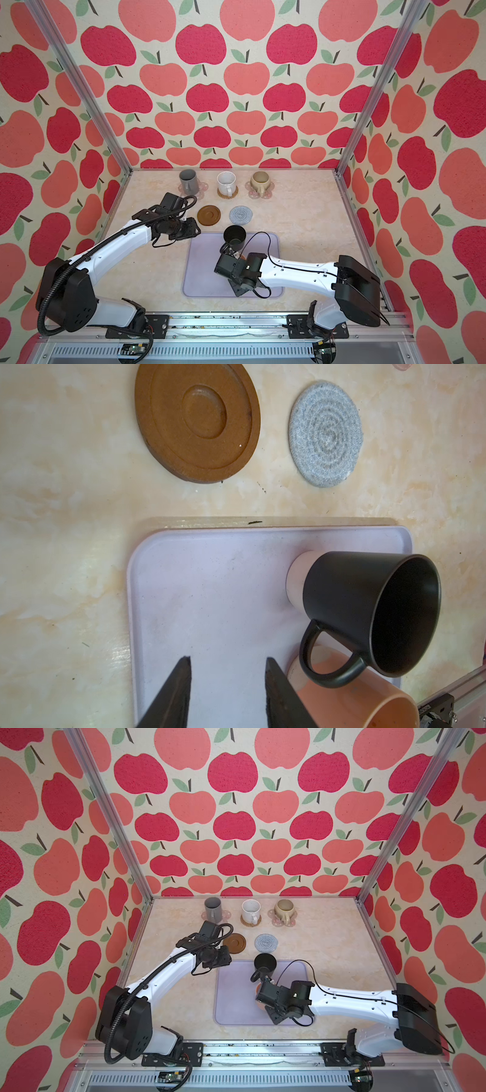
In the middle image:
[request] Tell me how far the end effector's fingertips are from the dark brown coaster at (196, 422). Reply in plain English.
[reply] The separation between the fingertips and the dark brown coaster at (196, 422) measures 17.7 cm.
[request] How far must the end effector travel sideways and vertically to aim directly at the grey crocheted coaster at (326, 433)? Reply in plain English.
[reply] The gripper is lined up with the grey crocheted coaster at (326, 433) once it moves 11.4 cm right and 8.9 cm up.
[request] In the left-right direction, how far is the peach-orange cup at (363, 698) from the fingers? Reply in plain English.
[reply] I need to move sideways to line up with the peach-orange cup at (363, 698), and the move is 11.5 cm right.
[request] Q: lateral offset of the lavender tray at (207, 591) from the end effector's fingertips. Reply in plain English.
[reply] Seen from the wrist camera, the lavender tray at (207, 591) is offset from the fingertips by 1.7 cm left.
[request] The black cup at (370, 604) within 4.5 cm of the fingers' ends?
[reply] no
